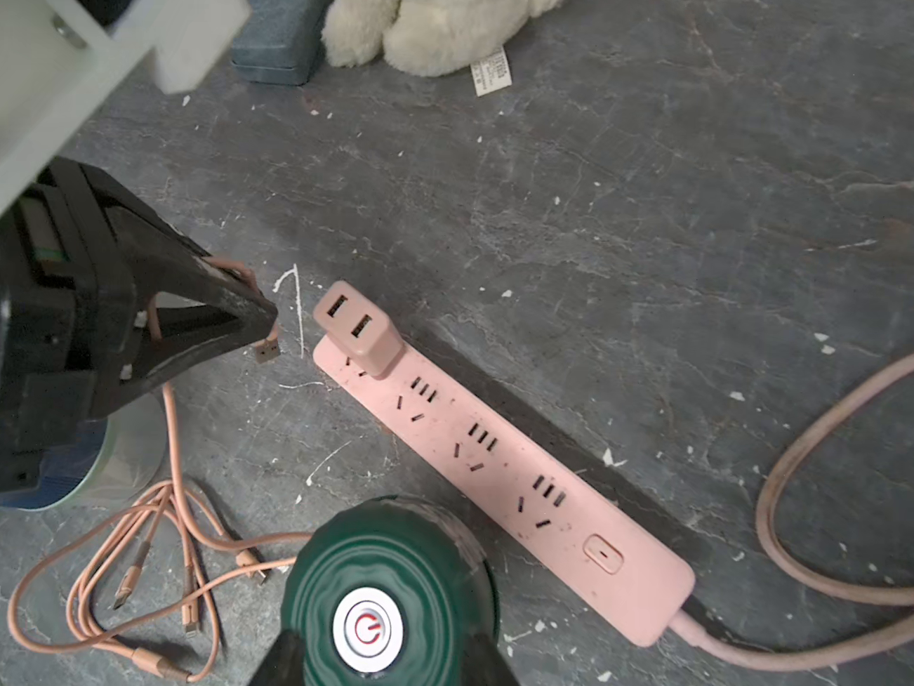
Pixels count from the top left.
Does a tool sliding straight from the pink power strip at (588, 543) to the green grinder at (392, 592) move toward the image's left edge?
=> yes
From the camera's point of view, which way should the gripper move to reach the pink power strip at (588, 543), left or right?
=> right
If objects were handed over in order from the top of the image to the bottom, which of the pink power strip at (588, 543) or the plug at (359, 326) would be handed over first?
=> the plug
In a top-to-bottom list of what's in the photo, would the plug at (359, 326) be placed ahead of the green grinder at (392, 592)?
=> yes
